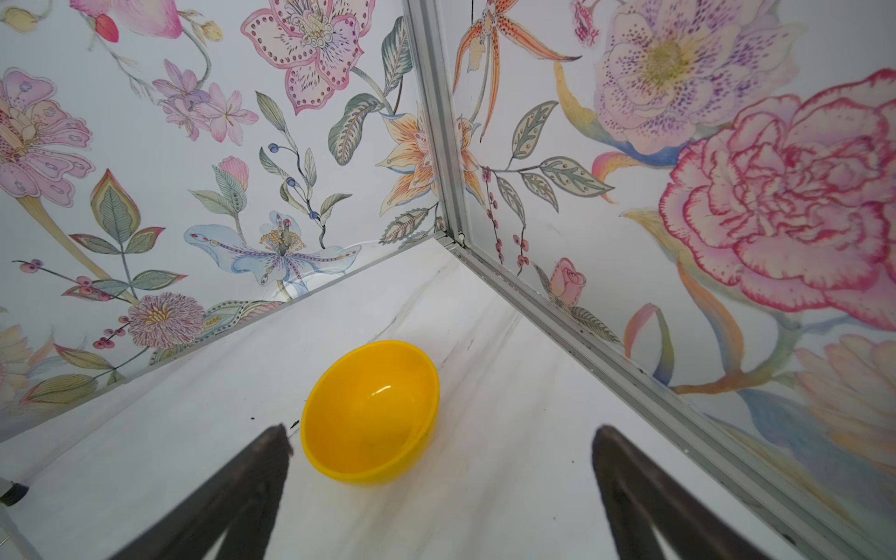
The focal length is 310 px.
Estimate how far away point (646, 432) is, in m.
0.243
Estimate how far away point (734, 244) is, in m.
0.216
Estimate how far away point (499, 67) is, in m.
0.354
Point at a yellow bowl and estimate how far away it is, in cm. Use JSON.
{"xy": [371, 407], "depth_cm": 29.0}
